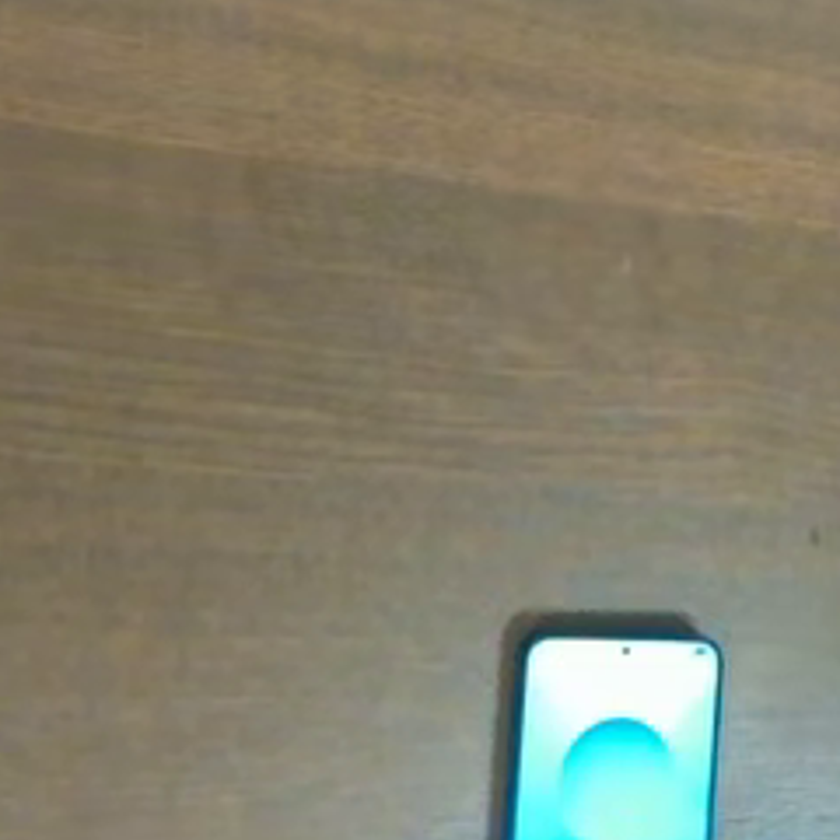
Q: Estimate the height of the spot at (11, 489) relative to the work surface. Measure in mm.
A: Its height is 0 millimetres.
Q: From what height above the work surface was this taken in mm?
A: The camera is at 380 millimetres.
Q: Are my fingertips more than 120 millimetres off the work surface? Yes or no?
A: Yes
